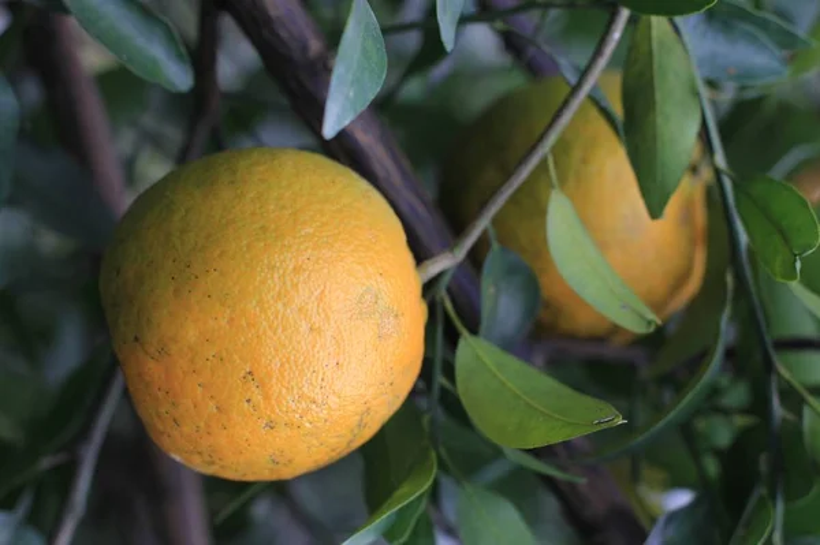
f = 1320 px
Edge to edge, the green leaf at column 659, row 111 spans 1.9 centimetres.
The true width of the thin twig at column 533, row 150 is 0.4 centimetres.
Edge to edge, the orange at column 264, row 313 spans 7.1 centimetres.
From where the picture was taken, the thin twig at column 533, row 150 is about 30.9 centimetres away.
